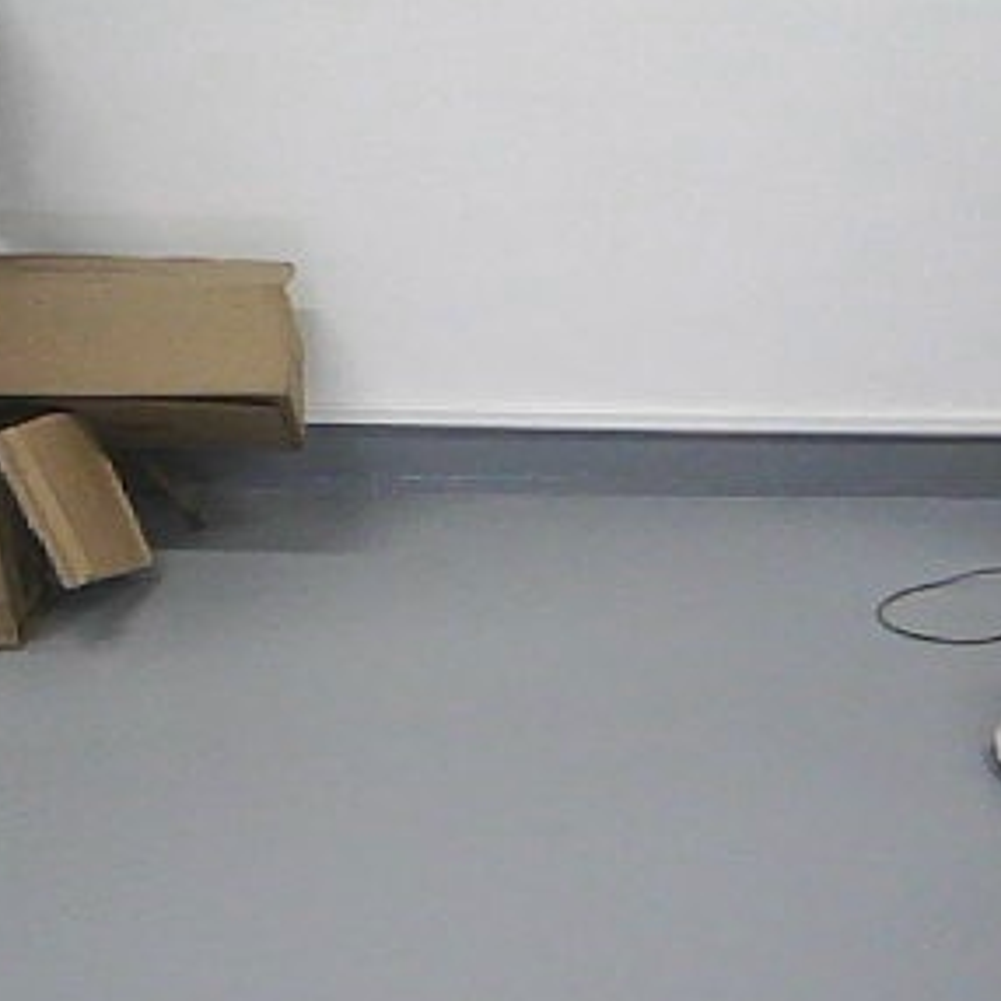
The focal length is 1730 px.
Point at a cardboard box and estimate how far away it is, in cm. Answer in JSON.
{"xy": [166, 351], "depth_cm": 229.5}
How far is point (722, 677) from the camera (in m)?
2.198
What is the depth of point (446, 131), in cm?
242.9
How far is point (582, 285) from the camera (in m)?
2.549
